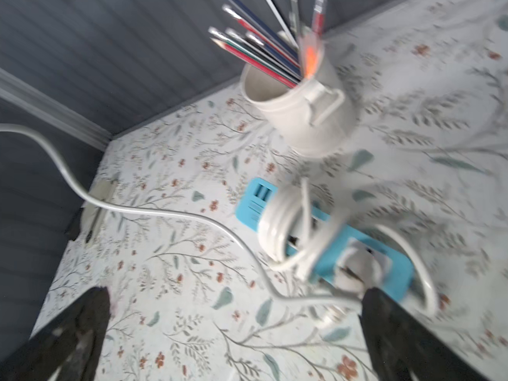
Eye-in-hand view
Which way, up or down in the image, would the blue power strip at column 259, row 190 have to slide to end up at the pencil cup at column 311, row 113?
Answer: up
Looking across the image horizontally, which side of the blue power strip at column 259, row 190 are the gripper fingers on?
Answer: left
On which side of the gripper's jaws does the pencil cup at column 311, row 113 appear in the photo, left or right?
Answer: right
